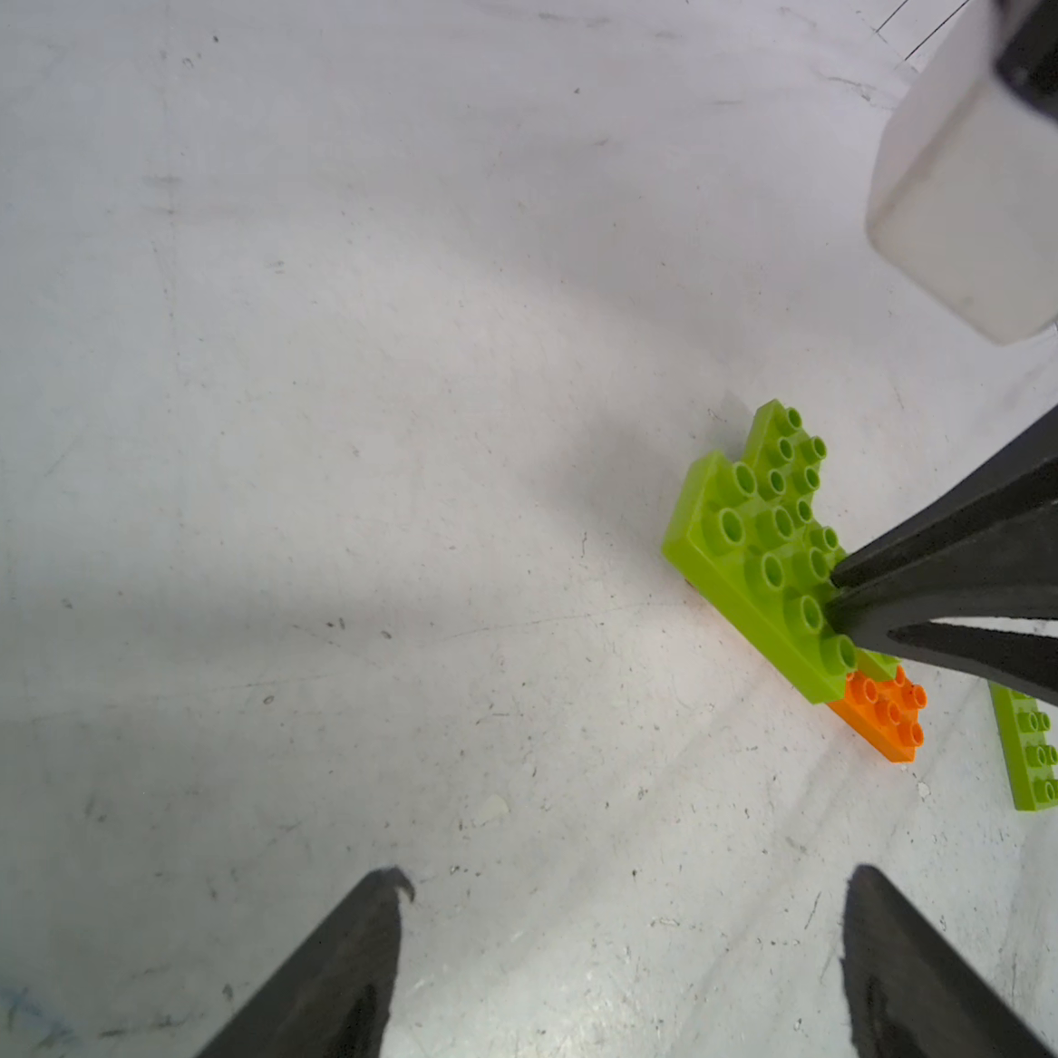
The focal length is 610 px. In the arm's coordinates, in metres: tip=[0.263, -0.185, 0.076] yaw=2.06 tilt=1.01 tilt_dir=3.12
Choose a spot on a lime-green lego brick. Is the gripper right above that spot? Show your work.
Lime-green lego brick: pixel (1031, 757)
Spot straight below the gripper: (433, 859)
Gap right in the picture ≈ 0.310 m
Gap up in the picture ≈ 0.027 m
Picture right, in the arm's axes = (cos(yaw), sin(yaw)) = (cos(2.06), sin(2.06)) = (-0.470, 0.883)
Picture up, in the arm's axes = (-sin(yaw), cos(yaw)) = (-0.883, -0.470)
Move = gap right * picture right + gap up * picture up = 0.310 * (-0.470, 0.883) + 0.027 * (-0.883, -0.470) = (-0.170, 0.261) m
New position = tip + move = (0.263, -0.185) + (-0.170, 0.261) = (0.093, 0.076) m
Length of the move = sqrt((-0.170)^2 + 0.261^2) = 0.311 m
Lined up (within 0.02 m)? 0.311 >= 0.02, so no
